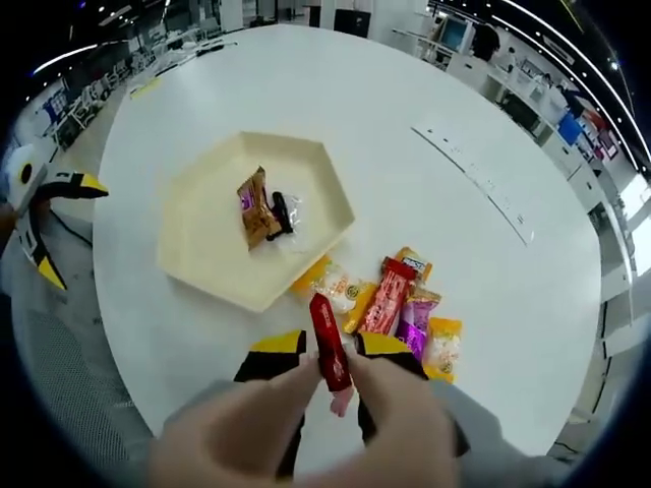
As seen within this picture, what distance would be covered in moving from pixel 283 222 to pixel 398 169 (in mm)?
173

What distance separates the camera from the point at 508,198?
0.279 m

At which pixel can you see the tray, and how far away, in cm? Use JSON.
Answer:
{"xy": [192, 219], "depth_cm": 20.8}

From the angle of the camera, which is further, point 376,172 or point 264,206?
point 376,172

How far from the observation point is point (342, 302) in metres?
0.176

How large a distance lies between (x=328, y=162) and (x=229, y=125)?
0.693ft

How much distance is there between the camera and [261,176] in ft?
0.692

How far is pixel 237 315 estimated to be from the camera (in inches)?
6.98

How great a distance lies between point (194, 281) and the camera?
0.582 feet

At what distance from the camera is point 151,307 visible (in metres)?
0.165

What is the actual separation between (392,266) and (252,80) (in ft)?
1.663

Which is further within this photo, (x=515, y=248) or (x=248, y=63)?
(x=248, y=63)

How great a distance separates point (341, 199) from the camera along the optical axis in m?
0.206

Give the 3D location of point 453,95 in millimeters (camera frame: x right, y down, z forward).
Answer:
(369, -437, 461)

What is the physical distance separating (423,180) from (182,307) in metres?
0.329

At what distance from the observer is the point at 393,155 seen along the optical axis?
0.939ft

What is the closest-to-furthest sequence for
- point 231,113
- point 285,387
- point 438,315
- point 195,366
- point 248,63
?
point 285,387 < point 195,366 < point 438,315 < point 231,113 < point 248,63

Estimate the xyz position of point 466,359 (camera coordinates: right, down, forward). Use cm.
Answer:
(14.4, 12.7, 17.0)

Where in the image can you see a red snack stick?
[328, 344]
